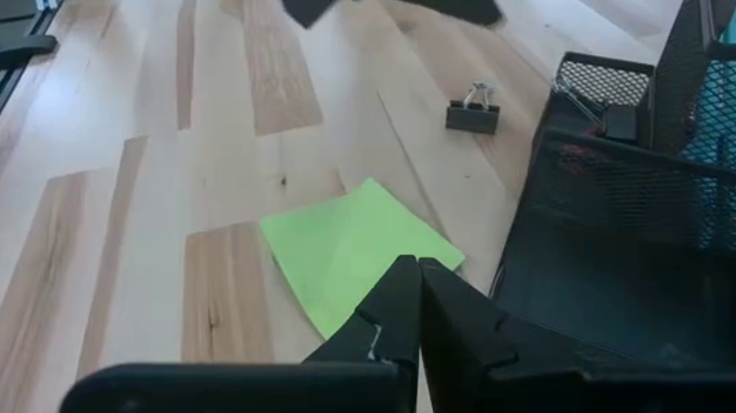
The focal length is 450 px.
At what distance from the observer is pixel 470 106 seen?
29.3 centimetres

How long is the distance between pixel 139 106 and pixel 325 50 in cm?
15.2

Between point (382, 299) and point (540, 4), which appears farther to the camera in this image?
point (540, 4)

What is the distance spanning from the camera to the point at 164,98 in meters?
0.339

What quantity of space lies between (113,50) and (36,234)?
8.63 inches

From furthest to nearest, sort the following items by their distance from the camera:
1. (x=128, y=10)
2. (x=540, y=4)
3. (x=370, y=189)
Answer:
(x=128, y=10) > (x=540, y=4) > (x=370, y=189)

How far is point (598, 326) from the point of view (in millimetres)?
189

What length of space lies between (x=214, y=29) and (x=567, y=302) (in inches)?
14.85

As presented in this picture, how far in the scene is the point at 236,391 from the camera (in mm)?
35

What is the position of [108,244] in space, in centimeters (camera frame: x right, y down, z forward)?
(-14.0, 2.0, 24.3)

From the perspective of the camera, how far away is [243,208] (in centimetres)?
25.4

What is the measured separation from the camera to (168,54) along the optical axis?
38.7 centimetres

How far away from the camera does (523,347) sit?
0.204 feet

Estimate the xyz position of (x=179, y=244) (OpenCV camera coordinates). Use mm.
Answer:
(-100, 20, 240)

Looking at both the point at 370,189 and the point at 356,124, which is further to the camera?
the point at 356,124

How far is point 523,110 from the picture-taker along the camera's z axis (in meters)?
0.301

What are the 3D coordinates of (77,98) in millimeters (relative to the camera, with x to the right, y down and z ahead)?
(-225, -84, 347)

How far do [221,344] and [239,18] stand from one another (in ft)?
1.103

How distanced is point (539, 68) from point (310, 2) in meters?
0.216

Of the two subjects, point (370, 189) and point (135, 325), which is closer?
point (135, 325)

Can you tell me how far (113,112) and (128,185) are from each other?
3.53 inches

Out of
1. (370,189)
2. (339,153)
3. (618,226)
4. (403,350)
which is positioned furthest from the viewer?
(339,153)

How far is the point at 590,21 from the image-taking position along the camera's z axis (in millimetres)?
382
